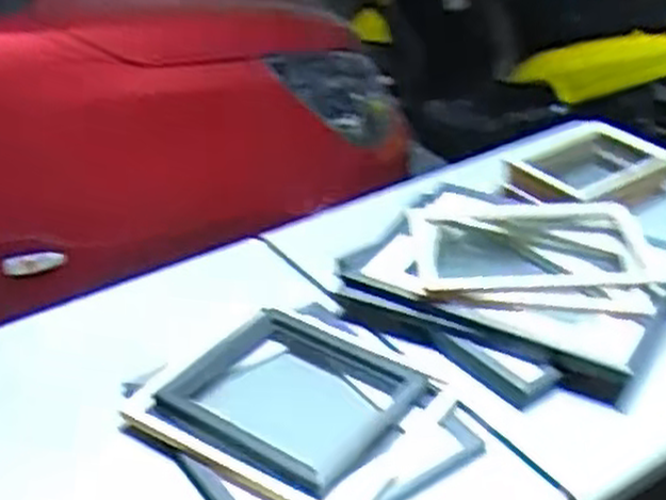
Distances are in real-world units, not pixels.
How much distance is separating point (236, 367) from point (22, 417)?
0.915 ft

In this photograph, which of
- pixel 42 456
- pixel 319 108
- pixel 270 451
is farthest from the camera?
pixel 319 108

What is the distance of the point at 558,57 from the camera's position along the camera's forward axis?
2.575 m

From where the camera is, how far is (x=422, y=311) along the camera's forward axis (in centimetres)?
116.3

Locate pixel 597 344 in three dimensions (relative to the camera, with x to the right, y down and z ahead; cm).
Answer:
(35.2, 12.6, 112.6)

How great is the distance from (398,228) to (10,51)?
703 millimetres

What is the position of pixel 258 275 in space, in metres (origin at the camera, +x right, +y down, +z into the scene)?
(-0.126, 0.045, 1.464)

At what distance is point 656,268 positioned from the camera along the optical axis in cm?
120.0

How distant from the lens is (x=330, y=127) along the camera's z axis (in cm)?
178.0

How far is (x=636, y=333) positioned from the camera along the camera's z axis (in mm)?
1105

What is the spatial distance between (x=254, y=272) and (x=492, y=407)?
0.516 meters

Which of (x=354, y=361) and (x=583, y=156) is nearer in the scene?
(x=354, y=361)

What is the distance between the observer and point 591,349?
112.6cm

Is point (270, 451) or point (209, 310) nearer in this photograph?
point (270, 451)

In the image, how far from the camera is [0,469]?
107.1 centimetres

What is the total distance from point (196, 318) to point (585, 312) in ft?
2.530

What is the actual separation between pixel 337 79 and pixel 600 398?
978 mm

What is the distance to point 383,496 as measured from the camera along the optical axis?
0.889 m

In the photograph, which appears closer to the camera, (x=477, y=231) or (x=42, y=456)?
(x=42, y=456)

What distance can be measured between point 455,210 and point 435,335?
26.5cm

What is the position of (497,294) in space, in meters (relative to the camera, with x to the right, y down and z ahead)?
(0.218, 0.060, 1.132)

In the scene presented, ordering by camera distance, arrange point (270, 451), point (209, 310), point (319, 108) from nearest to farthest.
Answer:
point (270, 451) → point (209, 310) → point (319, 108)

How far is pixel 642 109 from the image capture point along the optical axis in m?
2.511
